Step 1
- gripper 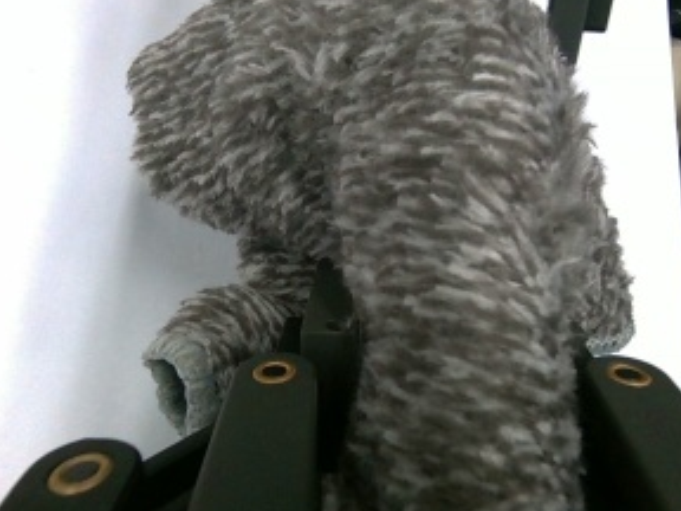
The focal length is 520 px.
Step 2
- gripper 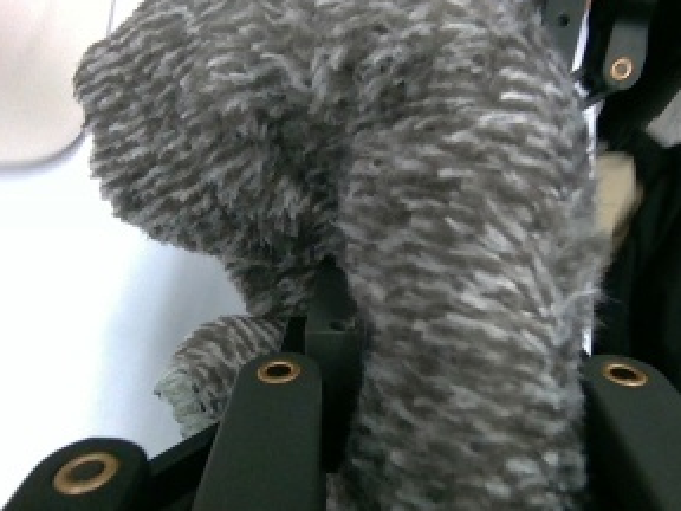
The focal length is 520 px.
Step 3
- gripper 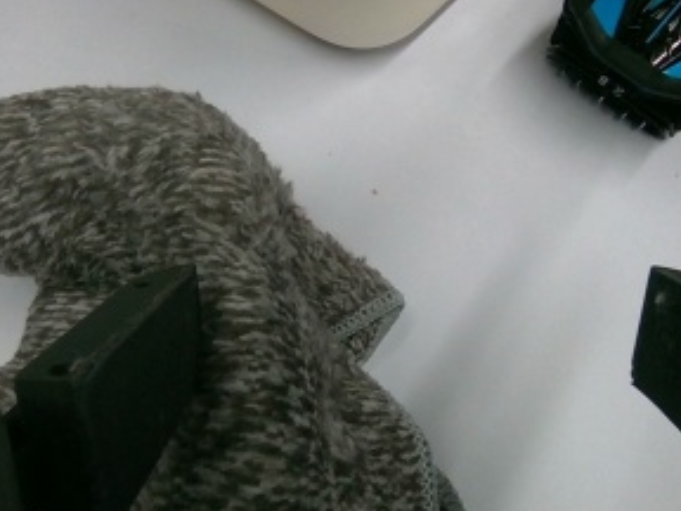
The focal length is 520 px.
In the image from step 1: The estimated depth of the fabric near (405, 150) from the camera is 7.2 centimeters.
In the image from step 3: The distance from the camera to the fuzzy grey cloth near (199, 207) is 10.4 centimeters.
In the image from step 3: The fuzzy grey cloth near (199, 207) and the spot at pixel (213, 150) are 1.6 centimeters apart.
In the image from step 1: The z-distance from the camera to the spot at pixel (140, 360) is 15.2 centimeters.
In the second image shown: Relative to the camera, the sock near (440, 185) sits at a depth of 6.9 centimeters.
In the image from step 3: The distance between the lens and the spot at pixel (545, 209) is 19.0 centimeters.
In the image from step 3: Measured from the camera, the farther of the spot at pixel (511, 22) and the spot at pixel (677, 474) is the spot at pixel (511, 22).
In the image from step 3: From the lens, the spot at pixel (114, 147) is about 12.0 centimeters away.
